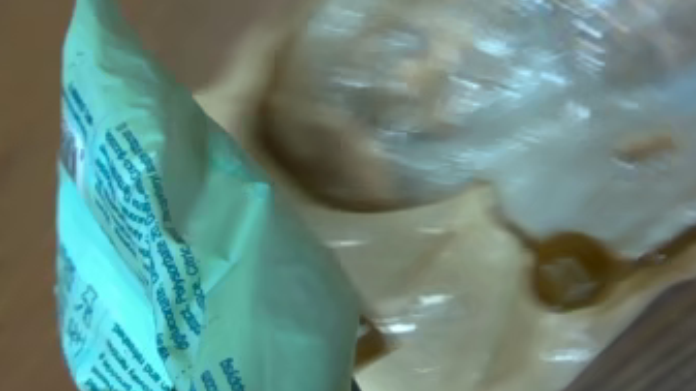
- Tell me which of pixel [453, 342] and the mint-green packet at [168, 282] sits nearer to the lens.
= mint-green packet at [168, 282]
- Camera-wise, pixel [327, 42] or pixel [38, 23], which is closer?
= pixel [327, 42]
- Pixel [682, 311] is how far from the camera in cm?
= 21.0
